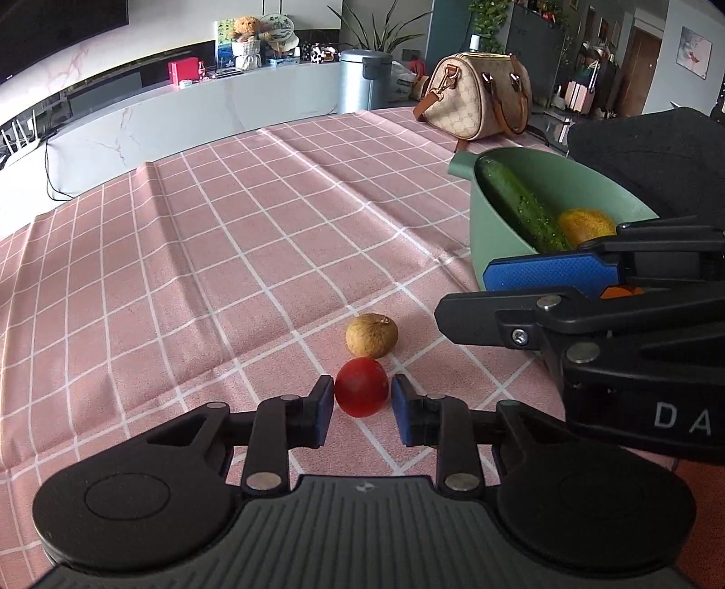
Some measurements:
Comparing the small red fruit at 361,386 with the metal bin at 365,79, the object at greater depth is the metal bin.
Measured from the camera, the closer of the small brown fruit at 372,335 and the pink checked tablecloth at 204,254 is the small brown fruit.
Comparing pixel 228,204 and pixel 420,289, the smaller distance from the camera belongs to pixel 420,289.
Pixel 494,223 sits 15.8cm from the camera.
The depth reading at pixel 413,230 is 26.2cm.
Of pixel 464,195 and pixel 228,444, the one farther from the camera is pixel 464,195.
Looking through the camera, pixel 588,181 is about 23.8cm away.
